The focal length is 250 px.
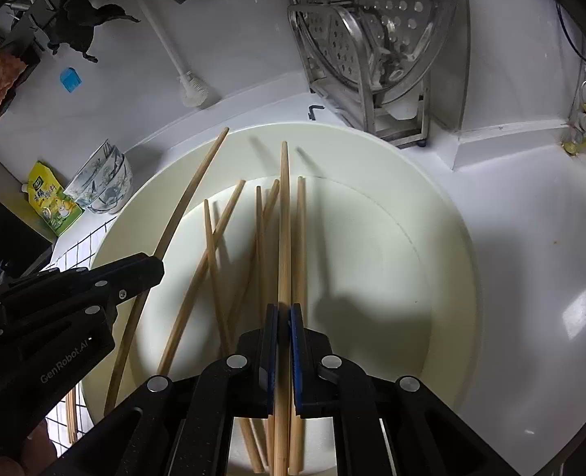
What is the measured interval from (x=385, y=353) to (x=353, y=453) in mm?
113

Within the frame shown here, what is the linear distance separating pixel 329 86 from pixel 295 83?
70 millimetres

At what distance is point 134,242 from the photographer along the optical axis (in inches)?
8.60

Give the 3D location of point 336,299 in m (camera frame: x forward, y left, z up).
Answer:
(0.168, -0.031, -0.042)

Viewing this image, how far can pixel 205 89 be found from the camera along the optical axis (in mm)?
346

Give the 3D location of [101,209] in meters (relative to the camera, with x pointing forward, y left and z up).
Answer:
(0.318, 0.311, 0.053)

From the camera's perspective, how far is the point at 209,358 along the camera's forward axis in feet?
0.54

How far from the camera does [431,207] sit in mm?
137

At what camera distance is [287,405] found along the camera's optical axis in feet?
0.34

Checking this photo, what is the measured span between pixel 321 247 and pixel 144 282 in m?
0.13

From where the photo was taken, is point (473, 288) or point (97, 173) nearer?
point (473, 288)

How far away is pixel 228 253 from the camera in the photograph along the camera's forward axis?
212 millimetres

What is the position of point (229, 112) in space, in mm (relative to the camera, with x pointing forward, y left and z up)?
(394, 109, 224)

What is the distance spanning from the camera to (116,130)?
0.35 meters

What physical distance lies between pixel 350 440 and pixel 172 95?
47.6cm

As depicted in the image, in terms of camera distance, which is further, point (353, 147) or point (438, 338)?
point (353, 147)

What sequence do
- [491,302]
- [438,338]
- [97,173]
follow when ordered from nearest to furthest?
[438,338]
[491,302]
[97,173]

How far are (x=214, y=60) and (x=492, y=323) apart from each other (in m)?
0.49

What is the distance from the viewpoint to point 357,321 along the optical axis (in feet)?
0.51

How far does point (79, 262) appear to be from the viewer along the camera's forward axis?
31.3cm

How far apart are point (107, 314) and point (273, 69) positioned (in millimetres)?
424

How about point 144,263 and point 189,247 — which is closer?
point 144,263

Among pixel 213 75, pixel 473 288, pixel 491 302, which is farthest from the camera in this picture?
pixel 213 75
